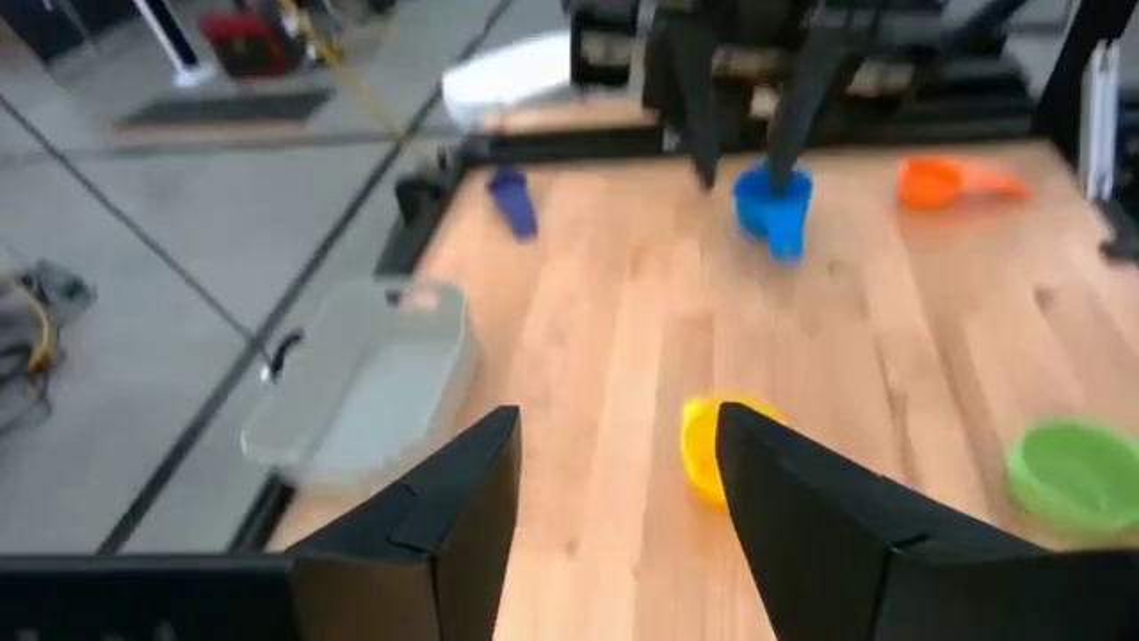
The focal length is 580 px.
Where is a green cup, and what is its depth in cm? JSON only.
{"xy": [1074, 462], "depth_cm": 39.4}
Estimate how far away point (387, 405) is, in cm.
54.9
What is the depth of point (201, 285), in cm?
216.9
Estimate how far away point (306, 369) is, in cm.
50.9
